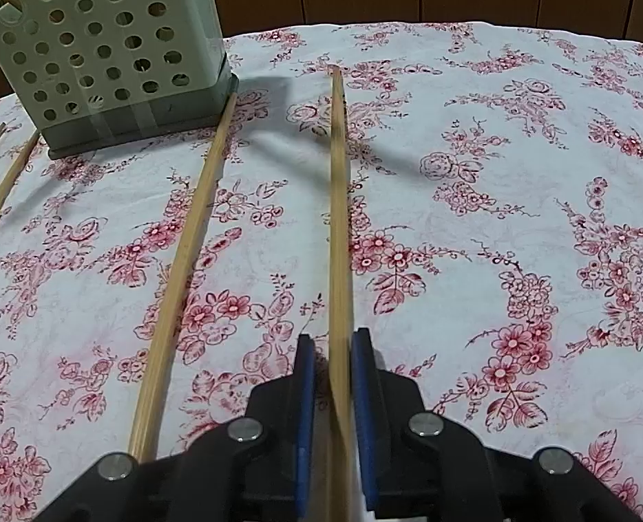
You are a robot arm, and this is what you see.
The chopstick located at column 335, row 516 and the surface at column 325, row 384 sit about 4.1 cm from each other.
Measured point to point, the surface at column 231, row 119 and the basket located at column 94, row 29 are 9.5 cm apart.
Between the surface at column 47, row 463 and the surface at column 110, row 205, the distance is 12.7 cm.
